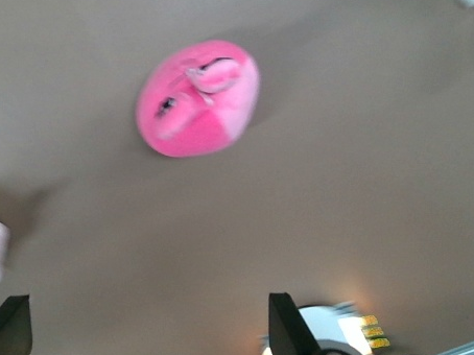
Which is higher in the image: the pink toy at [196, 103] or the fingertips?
the pink toy at [196, 103]

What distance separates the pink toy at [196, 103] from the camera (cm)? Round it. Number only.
58

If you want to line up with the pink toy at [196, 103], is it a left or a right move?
right

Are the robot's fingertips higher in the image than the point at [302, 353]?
yes

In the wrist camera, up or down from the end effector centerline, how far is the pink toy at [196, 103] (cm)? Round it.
8 up

